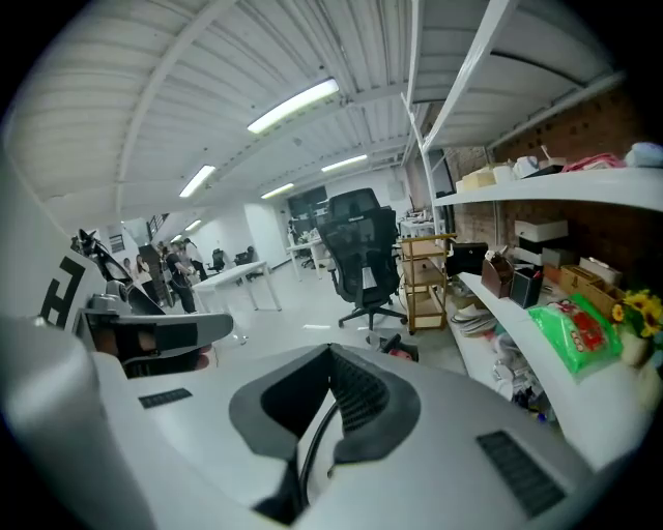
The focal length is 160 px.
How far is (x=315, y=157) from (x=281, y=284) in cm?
339.8

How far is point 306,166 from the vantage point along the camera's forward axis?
4051 millimetres

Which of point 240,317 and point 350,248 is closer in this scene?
point 350,248

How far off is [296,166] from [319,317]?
411.3cm

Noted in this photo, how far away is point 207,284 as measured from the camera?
138.5cm

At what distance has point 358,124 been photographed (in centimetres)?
244.7

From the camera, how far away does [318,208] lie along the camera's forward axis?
17.448 feet

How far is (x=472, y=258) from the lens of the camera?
0.81m

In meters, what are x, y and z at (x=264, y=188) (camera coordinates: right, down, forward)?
(-2.095, -2.597, 4.562)

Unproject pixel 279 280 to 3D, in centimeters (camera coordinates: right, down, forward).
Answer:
(-121.4, 26.9, 369.8)

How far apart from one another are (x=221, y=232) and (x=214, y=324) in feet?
19.63

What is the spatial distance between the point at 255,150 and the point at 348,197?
2.69 m

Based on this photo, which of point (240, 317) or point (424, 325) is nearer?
point (424, 325)

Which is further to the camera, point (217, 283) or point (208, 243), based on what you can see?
point (208, 243)

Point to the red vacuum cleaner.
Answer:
(399,349)

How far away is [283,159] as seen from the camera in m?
3.29

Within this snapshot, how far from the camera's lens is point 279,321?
1.90 metres

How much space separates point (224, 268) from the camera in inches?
203.50
